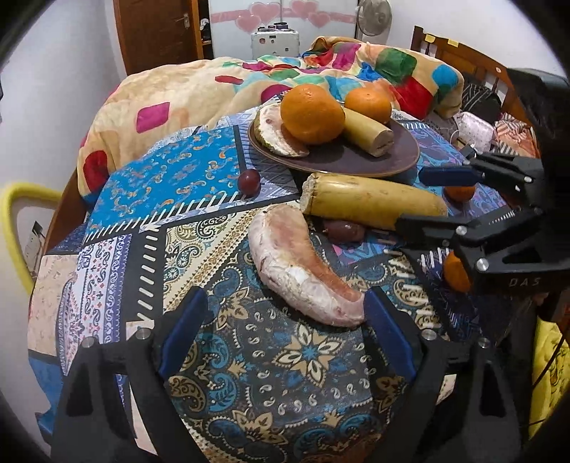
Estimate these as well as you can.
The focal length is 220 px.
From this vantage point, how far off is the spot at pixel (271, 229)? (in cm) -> 13.5 centimeters
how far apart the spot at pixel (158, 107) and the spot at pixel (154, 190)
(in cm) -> 36.8 centimeters
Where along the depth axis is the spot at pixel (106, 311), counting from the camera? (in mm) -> 117 millimeters
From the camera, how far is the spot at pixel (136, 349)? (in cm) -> 5.7 centimeters
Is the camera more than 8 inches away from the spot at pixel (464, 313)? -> no
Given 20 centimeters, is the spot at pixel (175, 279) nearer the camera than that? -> yes
